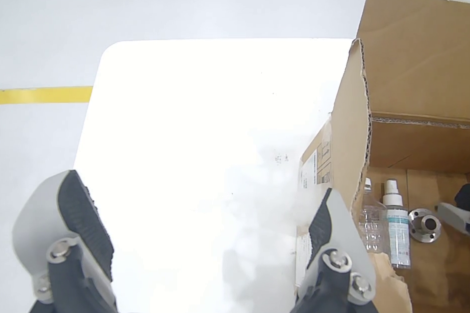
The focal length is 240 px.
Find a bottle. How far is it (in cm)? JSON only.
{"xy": [396, 212], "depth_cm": 36.3}
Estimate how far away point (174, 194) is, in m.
0.444
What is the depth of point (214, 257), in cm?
40.7
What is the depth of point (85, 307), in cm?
6.9
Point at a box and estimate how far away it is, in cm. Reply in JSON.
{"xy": [434, 105], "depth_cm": 26.0}
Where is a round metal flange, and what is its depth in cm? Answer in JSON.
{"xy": [425, 228], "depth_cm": 36.3}
